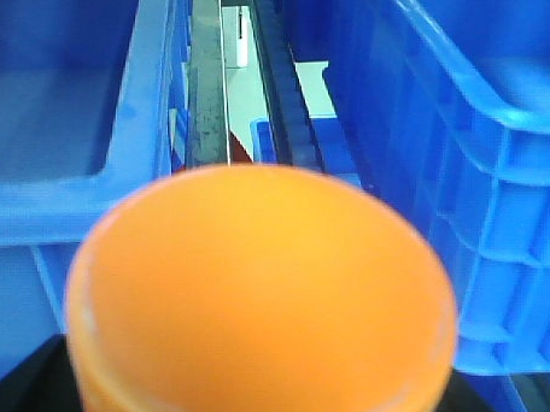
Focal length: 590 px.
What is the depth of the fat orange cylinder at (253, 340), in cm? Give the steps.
True size ≈ 4.6 cm
Opposite edges: (68, 340), (456, 340)
Size in the image = 456 − 68 = 388 px
Depth = focal length × true size / size in the image = 590 × 4.6 / 388 = 7.0 cm
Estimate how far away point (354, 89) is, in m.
0.522
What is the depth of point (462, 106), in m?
0.287
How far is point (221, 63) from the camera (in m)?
0.605
